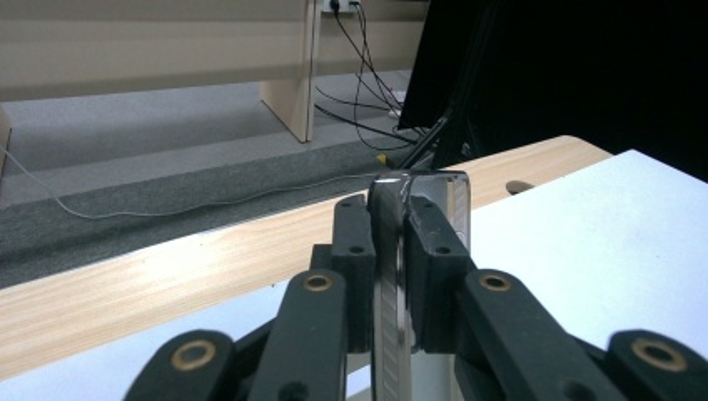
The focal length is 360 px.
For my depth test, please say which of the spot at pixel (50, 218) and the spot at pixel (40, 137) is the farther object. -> the spot at pixel (40, 137)
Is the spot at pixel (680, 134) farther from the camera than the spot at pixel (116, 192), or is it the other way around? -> the spot at pixel (116, 192)
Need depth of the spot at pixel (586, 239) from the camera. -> roughly 0.37 m
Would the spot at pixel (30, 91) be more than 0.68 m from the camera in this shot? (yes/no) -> yes
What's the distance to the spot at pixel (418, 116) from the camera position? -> roughly 1.58 m
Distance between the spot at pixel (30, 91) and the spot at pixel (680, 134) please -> roughly 1.93 m
